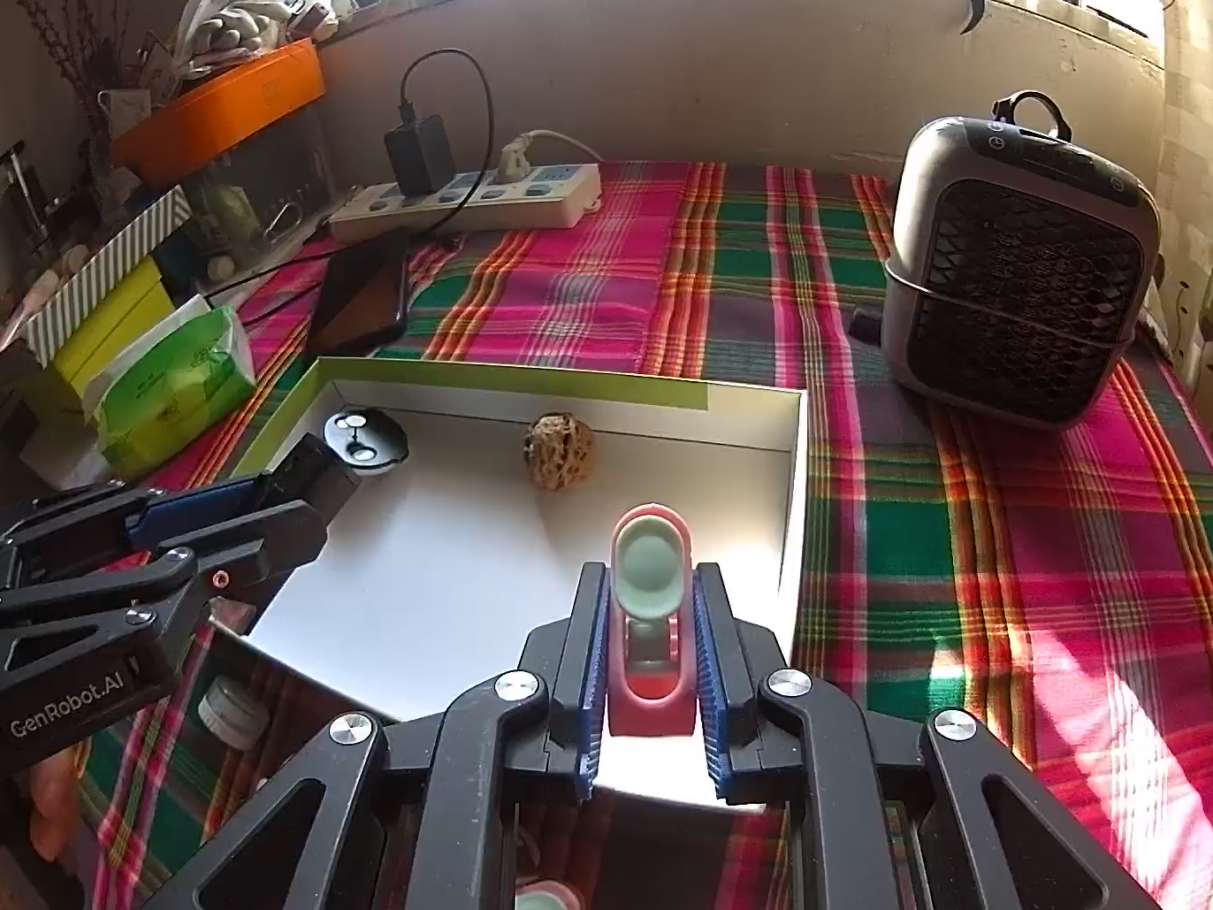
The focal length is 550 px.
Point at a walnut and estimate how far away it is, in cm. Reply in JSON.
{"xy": [557, 442], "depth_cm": 20.4}
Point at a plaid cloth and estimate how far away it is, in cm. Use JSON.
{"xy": [1072, 585], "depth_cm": 16.6}
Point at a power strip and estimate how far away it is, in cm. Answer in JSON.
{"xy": [557, 195], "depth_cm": 36.7}
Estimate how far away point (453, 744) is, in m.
0.064
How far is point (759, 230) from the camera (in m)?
0.358
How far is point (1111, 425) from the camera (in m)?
0.216
